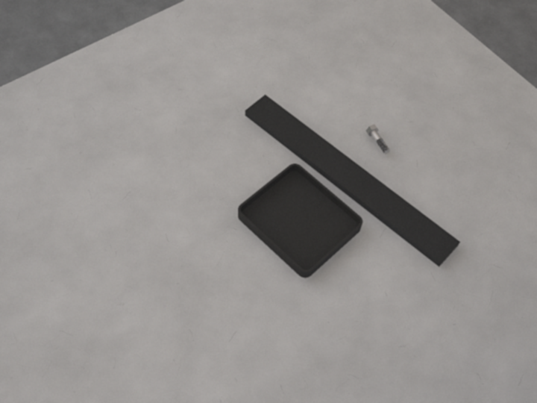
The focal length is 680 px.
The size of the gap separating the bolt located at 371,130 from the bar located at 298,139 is 35 mm.
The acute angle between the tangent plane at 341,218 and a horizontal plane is 0°.
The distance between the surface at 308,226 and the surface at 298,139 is 107 mm.
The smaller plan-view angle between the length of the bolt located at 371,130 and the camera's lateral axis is 64°.
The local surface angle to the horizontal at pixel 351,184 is 0°.
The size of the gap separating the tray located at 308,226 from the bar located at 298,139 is 14 mm.
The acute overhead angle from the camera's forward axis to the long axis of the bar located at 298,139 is 51°.
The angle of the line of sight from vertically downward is 31°.
